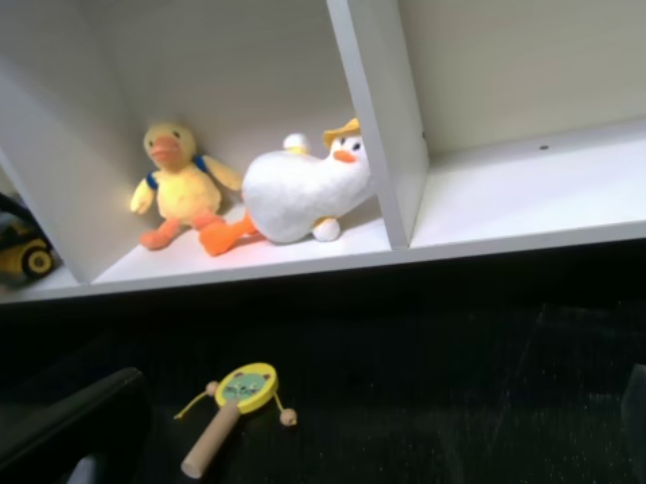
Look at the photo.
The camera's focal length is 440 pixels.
1. Is the distance from the camera to the point at (191, 123) greater than the distance to the point at (260, 370)?
yes
2. Is the point at (234, 174) less than 95 centimetres from the camera?
yes
3. Report the point-to-point distance between the point at (230, 252) and the point at (191, 123).
roughly 18.0 centimetres
4. Pick the nearer of the point at (230, 252) and the point at (117, 144).
the point at (230, 252)
